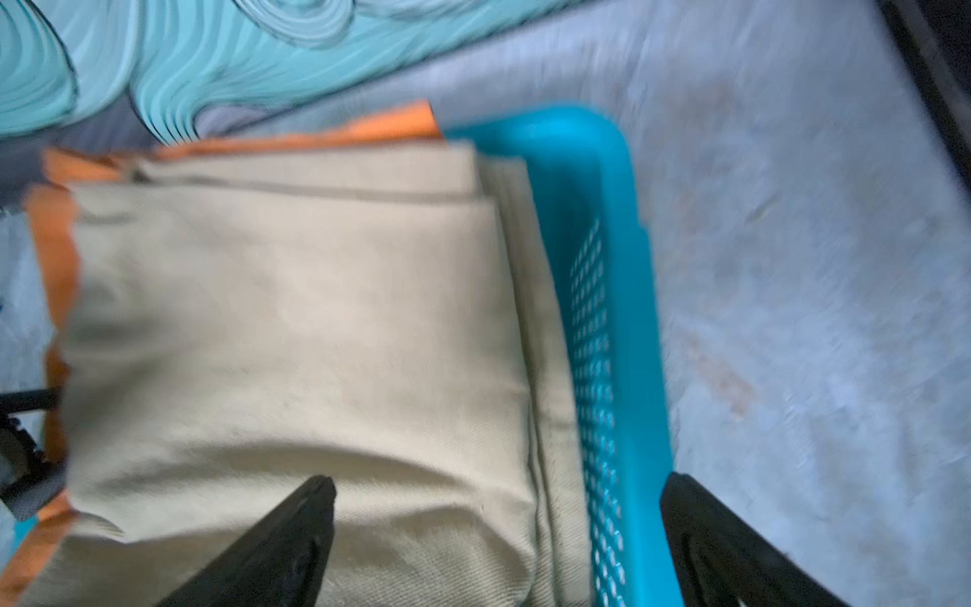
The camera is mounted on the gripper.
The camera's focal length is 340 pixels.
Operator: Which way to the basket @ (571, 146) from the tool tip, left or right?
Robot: Right
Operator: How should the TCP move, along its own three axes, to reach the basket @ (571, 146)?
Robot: Right: 3.7 centimetres, then up: 7.7 centimetres, then forward: 11.2 centimetres
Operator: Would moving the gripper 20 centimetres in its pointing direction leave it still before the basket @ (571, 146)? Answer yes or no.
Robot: No
